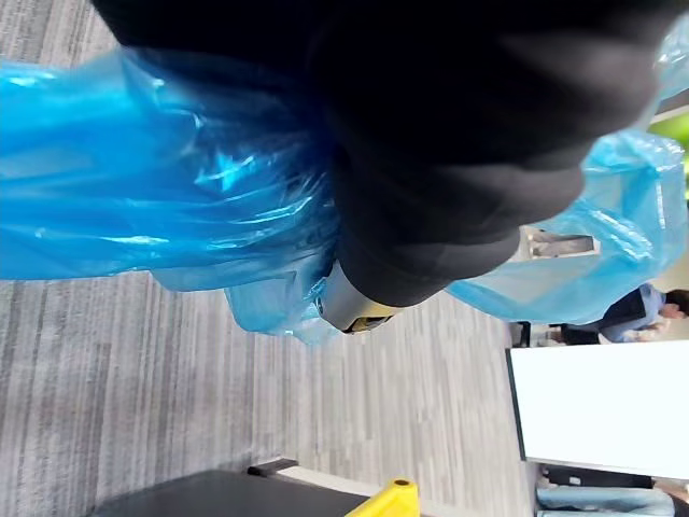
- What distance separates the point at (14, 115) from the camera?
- 3.1 inches.
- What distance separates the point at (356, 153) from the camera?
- 2.8 inches.
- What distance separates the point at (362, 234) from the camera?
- 3.7 inches.
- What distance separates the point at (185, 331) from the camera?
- 24.1 inches.
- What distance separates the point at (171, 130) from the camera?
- 3.2 inches.
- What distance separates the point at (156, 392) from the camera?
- 22.1 inches.
